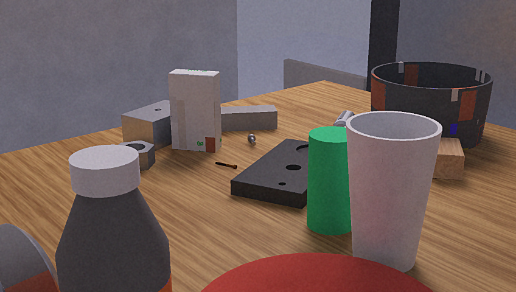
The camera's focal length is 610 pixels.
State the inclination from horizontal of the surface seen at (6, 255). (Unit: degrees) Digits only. 24
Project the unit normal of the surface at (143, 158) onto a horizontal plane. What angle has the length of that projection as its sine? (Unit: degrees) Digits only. 90
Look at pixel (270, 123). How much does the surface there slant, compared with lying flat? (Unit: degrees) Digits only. 90
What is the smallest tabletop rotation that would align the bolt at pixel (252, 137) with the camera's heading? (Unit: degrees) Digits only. 9
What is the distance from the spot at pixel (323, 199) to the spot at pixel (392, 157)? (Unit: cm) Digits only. 10.3
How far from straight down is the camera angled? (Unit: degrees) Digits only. 70
